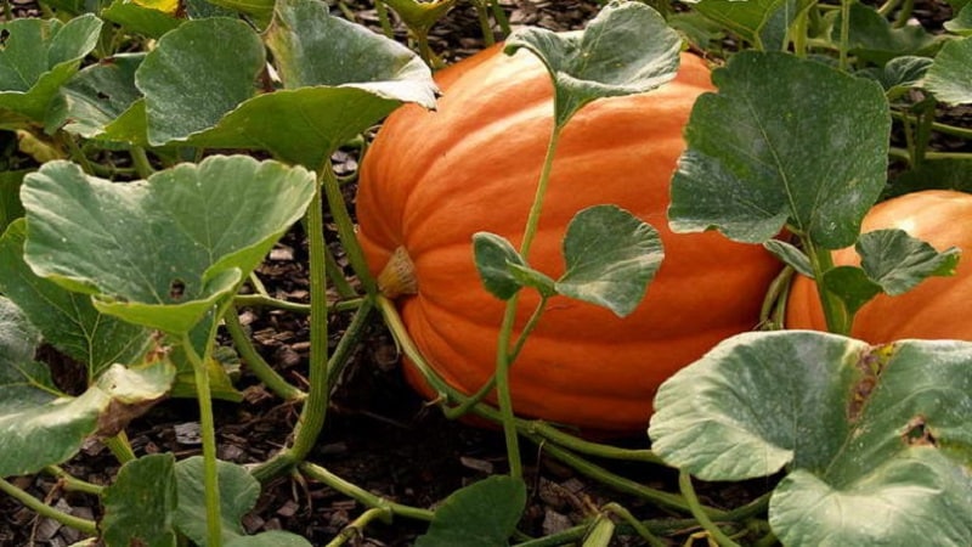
The actual length of the lobed leaf at [167, 224] is close to 24 cm.
Of the large pumpkin at [496, 197] and the lobed leaf at [167, 224], the camera is farther from the large pumpkin.
The span of the large pumpkin at [496, 197] from edge to edge is 42 cm.
The depth at the hairy stem at [258, 359] is 262 cm.
